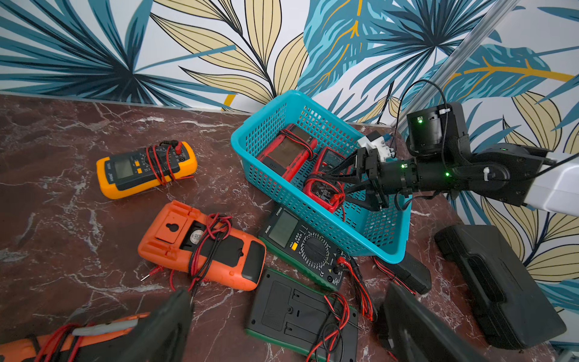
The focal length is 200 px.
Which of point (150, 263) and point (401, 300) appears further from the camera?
point (150, 263)

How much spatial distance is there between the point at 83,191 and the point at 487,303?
79.1cm

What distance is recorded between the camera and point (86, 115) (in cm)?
39.7

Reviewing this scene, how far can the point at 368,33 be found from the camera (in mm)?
521

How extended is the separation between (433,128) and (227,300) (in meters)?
0.400

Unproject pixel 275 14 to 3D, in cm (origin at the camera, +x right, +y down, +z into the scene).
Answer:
(-2.9, -32.7, 42.8)

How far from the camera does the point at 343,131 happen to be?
19.79 inches

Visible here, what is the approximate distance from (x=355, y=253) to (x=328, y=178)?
0.474 feet

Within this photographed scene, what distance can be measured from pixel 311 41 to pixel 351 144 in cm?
25.5

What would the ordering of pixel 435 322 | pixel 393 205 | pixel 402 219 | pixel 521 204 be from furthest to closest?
pixel 393 205 > pixel 402 219 > pixel 521 204 > pixel 435 322

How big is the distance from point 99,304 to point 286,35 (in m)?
0.558

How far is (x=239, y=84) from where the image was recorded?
0.520 metres

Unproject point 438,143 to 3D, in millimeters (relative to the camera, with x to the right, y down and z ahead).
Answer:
(227, -51, 309)

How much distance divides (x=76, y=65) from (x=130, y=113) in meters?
0.111

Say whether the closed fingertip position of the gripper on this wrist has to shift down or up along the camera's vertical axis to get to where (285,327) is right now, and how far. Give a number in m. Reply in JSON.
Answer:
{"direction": "down", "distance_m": 0.149}

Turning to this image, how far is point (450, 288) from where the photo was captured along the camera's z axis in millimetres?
471

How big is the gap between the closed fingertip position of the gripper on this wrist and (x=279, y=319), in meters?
0.245

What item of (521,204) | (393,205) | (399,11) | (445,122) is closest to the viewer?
(521,204)

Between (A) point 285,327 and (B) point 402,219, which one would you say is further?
(B) point 402,219

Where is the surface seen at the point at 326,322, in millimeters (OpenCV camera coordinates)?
(57, 203, 309)

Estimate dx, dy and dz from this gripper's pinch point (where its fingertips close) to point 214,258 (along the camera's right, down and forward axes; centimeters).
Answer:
(-10.8, 5.6, 19.7)

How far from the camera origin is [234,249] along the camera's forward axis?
312mm

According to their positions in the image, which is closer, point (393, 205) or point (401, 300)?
point (401, 300)

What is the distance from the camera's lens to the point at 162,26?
1.262 feet

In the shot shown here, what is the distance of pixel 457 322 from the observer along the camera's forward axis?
42.9cm

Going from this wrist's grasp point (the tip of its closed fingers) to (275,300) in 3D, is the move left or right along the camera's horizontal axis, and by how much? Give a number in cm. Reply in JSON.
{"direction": "left", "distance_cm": 2.1}

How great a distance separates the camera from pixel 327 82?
0.600 metres
